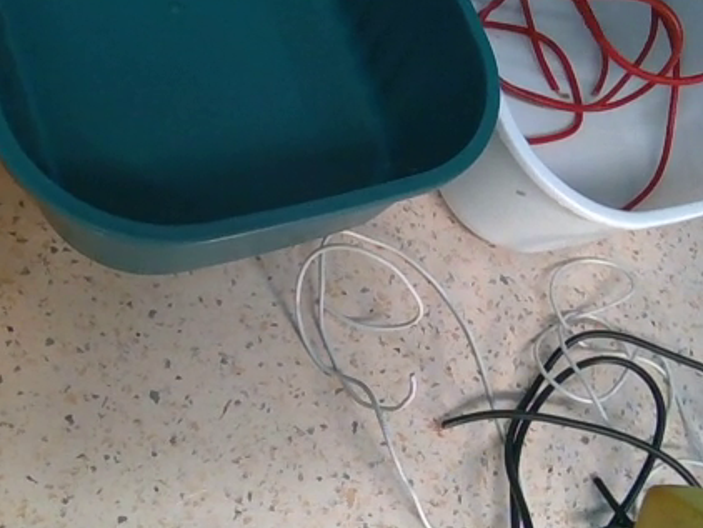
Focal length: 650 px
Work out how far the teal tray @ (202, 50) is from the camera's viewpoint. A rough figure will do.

Around 259 millimeters.

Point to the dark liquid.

Not in the image.

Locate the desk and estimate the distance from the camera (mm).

(102, 432), 202 millimeters

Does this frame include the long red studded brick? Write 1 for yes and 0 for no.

0

